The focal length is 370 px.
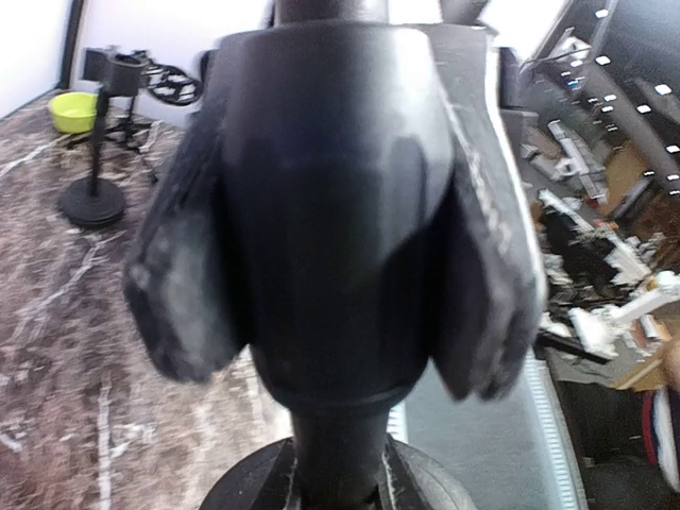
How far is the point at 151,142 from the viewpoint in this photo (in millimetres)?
639

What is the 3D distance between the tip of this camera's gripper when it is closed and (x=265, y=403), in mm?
328

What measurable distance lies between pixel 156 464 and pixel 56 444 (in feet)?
0.337

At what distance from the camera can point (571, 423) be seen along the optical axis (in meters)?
0.591

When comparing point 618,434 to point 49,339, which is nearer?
point 49,339

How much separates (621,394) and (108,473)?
114.9 centimetres

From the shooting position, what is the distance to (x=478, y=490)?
15.93 inches

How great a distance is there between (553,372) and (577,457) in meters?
0.211

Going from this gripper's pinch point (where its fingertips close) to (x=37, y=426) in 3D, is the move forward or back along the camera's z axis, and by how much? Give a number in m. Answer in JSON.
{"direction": "forward", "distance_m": 0.153}

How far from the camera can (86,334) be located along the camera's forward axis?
339 millimetres

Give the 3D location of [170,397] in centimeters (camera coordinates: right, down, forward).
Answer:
(-17.0, 15.0, 34.2)

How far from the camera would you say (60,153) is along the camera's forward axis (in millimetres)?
501

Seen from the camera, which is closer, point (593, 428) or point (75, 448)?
point (75, 448)

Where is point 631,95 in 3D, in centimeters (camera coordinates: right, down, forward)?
(378.0, -203.0, 317.8)

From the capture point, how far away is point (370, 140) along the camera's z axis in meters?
0.041

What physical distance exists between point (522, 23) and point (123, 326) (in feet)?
2.967

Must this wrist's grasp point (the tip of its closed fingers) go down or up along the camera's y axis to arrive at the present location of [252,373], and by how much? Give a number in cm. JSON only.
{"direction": "down", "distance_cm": 8.4}

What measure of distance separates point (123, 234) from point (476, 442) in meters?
0.598

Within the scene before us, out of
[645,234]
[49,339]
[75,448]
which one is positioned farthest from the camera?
[645,234]

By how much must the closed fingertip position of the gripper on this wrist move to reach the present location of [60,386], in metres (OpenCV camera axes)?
(-0.279, 0.078, 0.193)

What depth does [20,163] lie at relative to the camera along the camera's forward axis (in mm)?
443

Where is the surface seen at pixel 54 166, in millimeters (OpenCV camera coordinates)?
(-464, -151, 478)

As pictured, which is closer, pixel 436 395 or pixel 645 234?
pixel 436 395

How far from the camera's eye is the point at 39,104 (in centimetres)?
56.2

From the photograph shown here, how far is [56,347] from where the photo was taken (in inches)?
12.17

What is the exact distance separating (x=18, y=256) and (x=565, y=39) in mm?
1058

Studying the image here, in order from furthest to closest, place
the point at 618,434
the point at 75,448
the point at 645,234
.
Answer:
the point at 645,234 → the point at 618,434 → the point at 75,448
